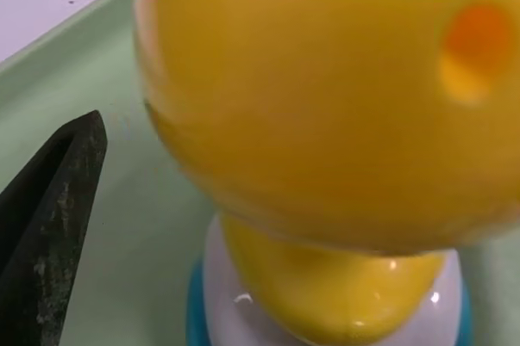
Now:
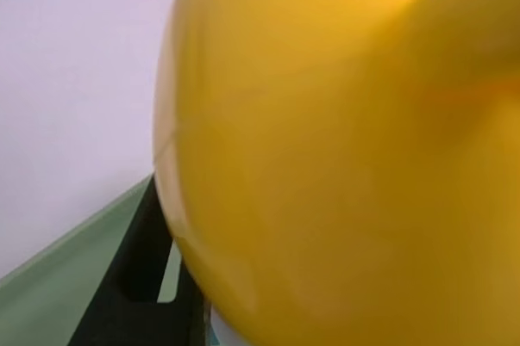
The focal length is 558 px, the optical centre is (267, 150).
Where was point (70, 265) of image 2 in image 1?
out of view
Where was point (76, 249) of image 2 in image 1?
out of view
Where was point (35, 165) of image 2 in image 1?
out of view
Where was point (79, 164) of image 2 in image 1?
out of view
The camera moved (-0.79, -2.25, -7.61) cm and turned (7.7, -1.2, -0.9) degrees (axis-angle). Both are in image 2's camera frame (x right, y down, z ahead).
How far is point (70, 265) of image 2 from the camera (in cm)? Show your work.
Same point in image 1: out of view, so can't triangulate
Estimated depth ≈ 22.3 cm
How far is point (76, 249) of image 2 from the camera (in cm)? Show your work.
Same point in image 1: out of view, so can't triangulate
Estimated depth ≈ 22.4 cm
